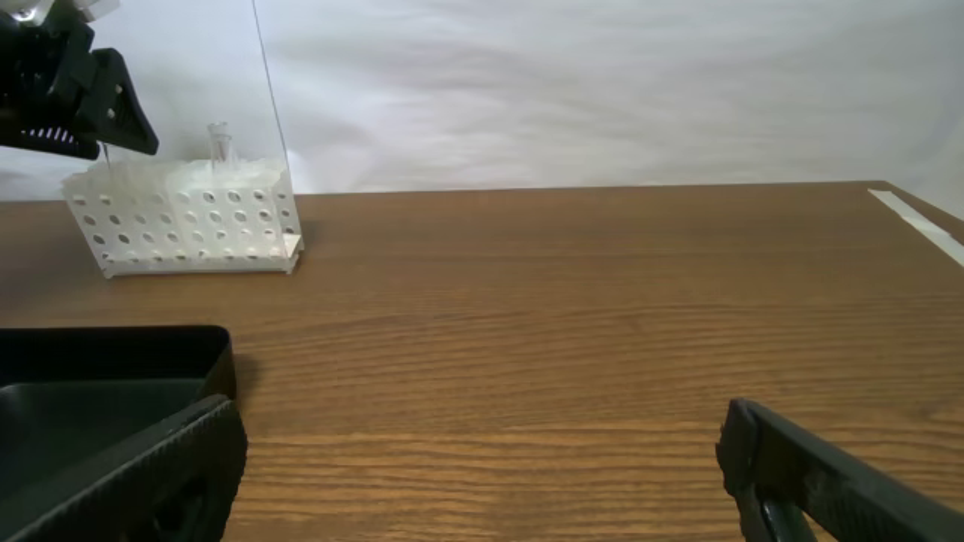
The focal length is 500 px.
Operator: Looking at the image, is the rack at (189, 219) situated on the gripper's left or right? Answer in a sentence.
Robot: Compared with the jaws, the rack at (189, 219) is off to the left.
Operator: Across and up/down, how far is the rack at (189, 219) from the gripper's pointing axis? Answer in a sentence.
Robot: The sideways and vertical offset from the gripper's axis to the rack at (189, 219) is 0.269 m to the left and 0.091 m down.
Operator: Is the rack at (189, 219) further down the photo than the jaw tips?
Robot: No.
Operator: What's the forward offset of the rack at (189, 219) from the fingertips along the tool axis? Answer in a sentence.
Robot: The forward distance from the fingertips along the approach axis to the rack at (189, 219) is 0.337 m.
